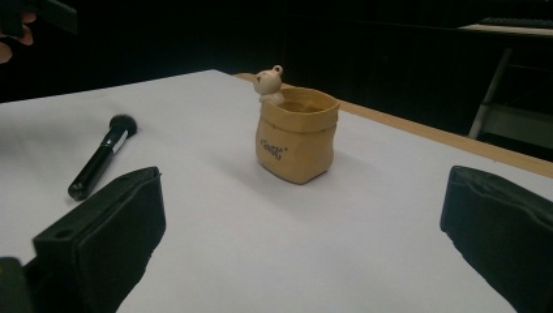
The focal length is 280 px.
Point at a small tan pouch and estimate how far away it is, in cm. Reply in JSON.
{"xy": [296, 127], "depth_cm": 25.5}
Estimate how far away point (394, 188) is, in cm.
28.9
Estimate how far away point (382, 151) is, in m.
0.357
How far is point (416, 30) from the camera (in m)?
1.019
